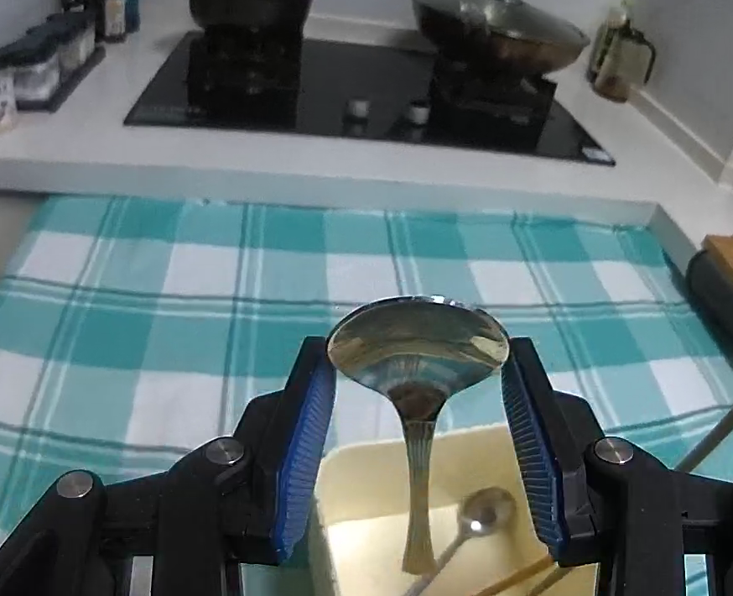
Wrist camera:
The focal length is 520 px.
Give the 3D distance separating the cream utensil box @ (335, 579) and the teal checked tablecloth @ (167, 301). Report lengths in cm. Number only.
34.8

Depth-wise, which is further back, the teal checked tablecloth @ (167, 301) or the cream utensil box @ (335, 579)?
teal checked tablecloth

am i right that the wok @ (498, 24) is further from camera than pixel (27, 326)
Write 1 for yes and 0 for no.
1

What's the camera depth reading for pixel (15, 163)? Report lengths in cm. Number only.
52.9

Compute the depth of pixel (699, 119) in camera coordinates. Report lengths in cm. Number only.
81.3

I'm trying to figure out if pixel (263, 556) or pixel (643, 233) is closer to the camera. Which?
pixel (263, 556)

